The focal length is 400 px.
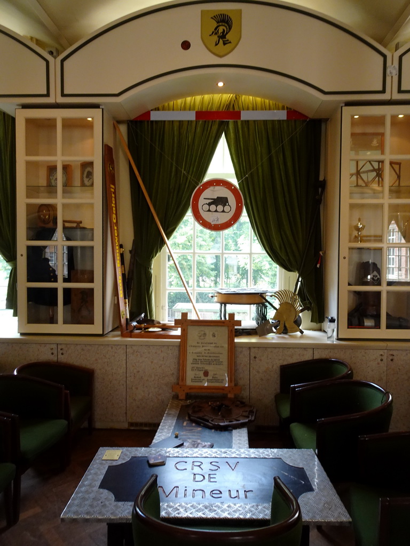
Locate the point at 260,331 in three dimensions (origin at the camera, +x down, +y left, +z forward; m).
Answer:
(0.54, -0.52, 3.72)

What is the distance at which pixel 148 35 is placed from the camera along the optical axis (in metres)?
3.43

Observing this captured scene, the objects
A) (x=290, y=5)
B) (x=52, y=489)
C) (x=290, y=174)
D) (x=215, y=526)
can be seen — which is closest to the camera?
(x=215, y=526)

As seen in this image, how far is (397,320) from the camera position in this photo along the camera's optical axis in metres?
3.60

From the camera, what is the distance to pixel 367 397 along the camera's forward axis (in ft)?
8.96

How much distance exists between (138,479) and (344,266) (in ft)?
8.24

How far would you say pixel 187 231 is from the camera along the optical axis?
14.2ft

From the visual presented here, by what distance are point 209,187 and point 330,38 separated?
5.19 feet

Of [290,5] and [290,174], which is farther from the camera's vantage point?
[290,174]

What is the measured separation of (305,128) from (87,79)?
2119mm

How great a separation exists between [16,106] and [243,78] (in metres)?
2.07

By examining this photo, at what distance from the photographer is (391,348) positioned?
3.50 metres

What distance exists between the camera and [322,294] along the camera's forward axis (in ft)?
13.4

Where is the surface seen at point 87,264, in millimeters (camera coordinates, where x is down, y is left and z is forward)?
(-77, 1099, 3738)

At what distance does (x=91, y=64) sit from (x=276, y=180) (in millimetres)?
2000

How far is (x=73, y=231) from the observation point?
147 inches

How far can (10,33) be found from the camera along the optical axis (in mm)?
3492

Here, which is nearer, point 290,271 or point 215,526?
point 215,526

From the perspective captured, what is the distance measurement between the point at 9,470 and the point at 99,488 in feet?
2.59

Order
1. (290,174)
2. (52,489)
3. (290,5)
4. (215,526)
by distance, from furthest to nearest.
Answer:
(290,174) > (290,5) > (52,489) > (215,526)

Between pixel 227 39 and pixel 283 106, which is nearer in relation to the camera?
pixel 227 39

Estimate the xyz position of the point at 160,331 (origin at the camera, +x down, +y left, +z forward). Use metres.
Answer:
(0.56, 0.42, 3.82)

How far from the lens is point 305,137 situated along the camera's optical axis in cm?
402
